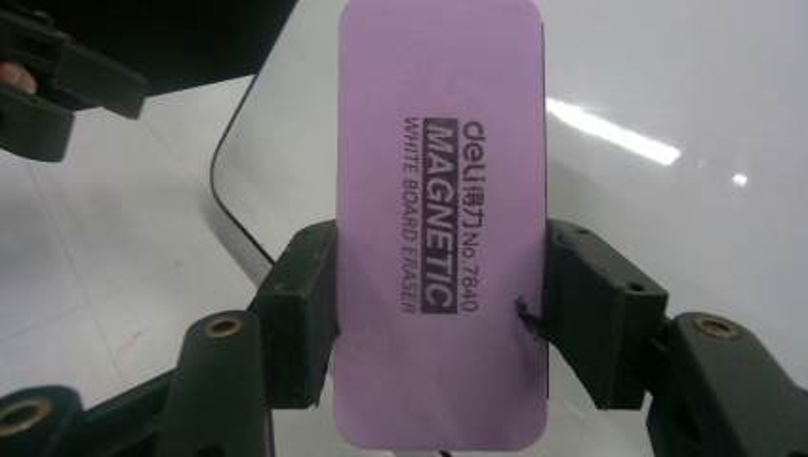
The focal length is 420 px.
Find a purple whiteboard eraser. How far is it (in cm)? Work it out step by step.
Location: (441, 358)
Endpoints: (338, 225), (544, 225)
Size in the image = 544 - 338 = 206 px
Physical size: about 4.4 cm
Distance = focal length * physical size / size in the image = 420 * 4.4 / 206 = 9.0 cm
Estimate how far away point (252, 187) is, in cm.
25.1
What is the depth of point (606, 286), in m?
0.069
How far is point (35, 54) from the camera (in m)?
0.203
